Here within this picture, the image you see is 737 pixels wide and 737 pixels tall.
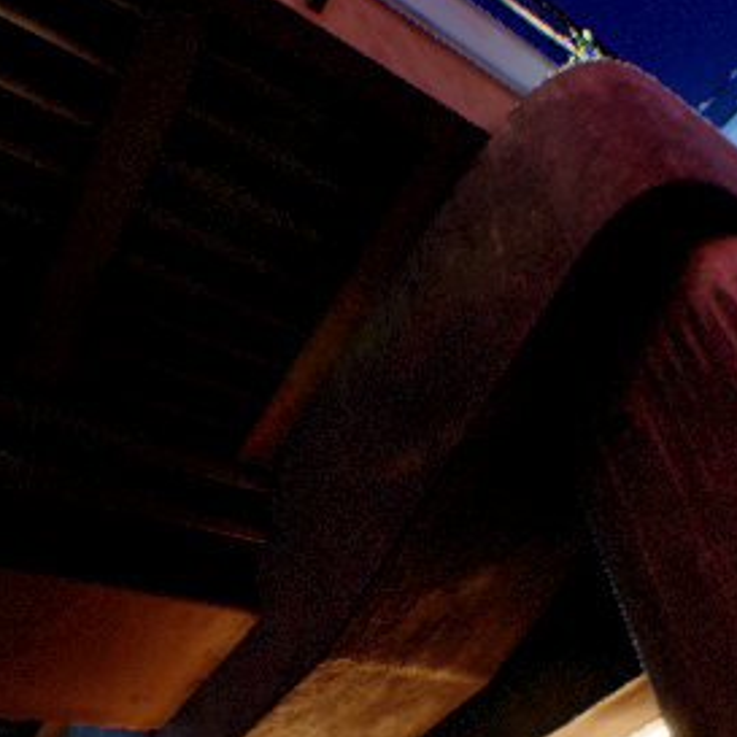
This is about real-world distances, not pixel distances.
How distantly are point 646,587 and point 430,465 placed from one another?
1535 millimetres

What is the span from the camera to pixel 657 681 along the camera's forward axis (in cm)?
385

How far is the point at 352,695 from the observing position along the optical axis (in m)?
5.94

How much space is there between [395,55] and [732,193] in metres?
2.27

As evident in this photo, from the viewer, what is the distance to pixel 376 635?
18.2ft

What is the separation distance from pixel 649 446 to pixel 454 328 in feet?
4.92

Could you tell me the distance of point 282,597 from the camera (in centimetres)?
625

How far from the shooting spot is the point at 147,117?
215 inches

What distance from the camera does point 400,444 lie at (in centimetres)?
552

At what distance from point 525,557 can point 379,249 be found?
235 centimetres

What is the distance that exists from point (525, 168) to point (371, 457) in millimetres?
2027

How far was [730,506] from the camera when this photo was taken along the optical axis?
12.7 feet

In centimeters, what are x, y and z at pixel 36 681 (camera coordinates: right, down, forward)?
(-261, 251, 675)

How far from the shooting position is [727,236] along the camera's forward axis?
476 centimetres

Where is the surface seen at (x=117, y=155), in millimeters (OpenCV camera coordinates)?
(-1434, -1175, 5565)

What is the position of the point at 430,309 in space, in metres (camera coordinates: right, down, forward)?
(0.43, -0.33, 5.75)

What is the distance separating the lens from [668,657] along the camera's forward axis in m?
3.84
